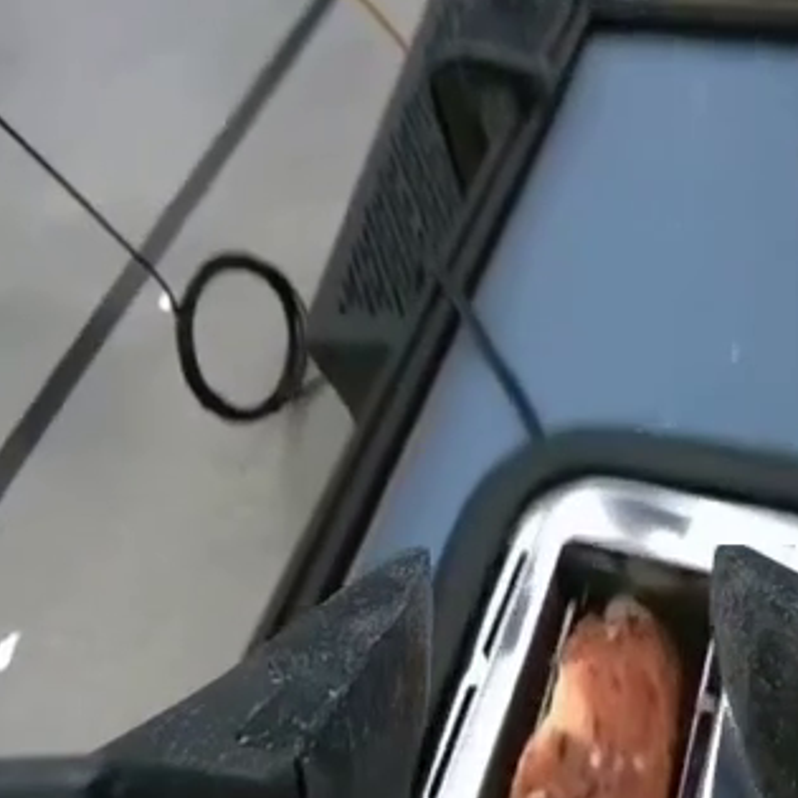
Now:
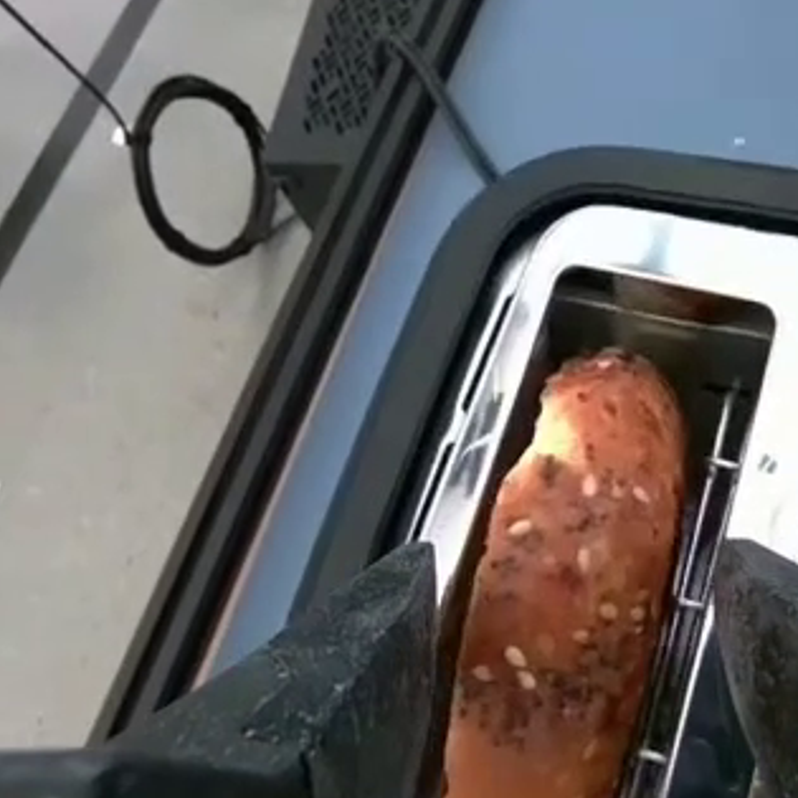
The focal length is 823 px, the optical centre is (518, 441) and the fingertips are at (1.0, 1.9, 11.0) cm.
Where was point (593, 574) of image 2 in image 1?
out of view
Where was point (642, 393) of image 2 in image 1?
[643, 662]
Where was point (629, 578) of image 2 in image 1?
out of view
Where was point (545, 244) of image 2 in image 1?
[556, 510]
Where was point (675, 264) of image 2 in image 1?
[665, 541]
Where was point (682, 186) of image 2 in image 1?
[674, 466]
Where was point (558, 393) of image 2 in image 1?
[572, 662]
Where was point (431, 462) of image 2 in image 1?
[455, 701]
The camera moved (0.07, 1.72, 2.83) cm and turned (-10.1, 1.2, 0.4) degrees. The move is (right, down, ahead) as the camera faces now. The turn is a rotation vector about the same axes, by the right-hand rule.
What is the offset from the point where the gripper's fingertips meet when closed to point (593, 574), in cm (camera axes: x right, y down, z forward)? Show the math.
In image 1: out of view, so can't triangulate
Depth ≈ 10.1 cm
Right of the camera = (x − centre x) × depth ÷ focal length = (593 − 518) × 10.1 ÷ 823 = 0.9 cm
Down from the camera = (y − centre y) × depth ÷ focal length = (574 − 441) × 10.1 ÷ 823 = 1.6 cm
From the fingertips = (right, down, depth) − fingertips = (0.9, 1.6, 10.1) − (1.0, 1.9, 11.0) = (-0.1, -0.3, -0.9) cm
Between the fingers? yes
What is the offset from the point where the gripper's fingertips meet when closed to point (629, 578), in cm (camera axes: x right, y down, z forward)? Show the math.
In image 1: out of view, so can't triangulate
Depth ≈ 10.2 cm
Right of the camera = (x − centre x) × depth ÷ focal length = (629 − 518) × 10.2 ÷ 823 = 1.4 cm
Down from the camera = (y − centre y) × depth ÷ focal length = (578 − 441) × 10.2 ÷ 823 = 1.7 cm
From the fingertips = (right, down, depth) − fingertips = (1.4, 1.7, 10.2) − (1.0, 1.9, 11.0) = (0.4, -0.2, -0.8) cm
Between the fingers? yes
